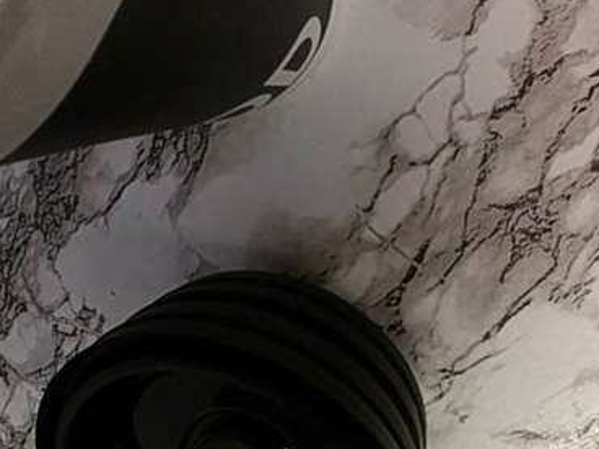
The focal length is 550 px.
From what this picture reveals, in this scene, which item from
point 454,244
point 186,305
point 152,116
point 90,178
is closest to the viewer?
point 152,116

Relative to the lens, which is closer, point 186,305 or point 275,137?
point 186,305

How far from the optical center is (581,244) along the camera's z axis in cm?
12.5

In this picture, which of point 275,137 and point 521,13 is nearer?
point 521,13

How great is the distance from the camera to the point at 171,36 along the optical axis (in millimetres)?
71

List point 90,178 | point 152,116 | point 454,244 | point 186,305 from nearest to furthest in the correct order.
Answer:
1. point 152,116
2. point 186,305
3. point 454,244
4. point 90,178

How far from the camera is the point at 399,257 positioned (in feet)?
0.467

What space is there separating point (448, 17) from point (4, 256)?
182 millimetres

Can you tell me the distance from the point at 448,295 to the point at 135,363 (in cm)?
8.0

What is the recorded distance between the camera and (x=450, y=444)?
14.5 centimetres

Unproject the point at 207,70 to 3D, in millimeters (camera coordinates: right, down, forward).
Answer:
(-16, -26, 89)

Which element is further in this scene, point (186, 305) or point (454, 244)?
point (454, 244)

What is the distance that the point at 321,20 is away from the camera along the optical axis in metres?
0.122

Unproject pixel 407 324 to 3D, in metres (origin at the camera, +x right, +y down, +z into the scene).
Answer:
(0.029, 0.027, 0.144)

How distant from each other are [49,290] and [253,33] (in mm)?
142

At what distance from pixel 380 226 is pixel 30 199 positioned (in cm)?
12.9

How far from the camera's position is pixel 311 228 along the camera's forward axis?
150mm

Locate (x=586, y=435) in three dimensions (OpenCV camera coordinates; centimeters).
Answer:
(7.9, 5.9, 13.1)

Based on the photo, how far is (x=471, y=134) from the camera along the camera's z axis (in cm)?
13.1

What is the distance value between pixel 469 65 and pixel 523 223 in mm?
42

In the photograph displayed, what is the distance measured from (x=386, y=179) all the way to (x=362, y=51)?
0.112 ft

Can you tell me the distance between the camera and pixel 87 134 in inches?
3.05

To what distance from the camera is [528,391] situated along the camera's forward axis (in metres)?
0.135
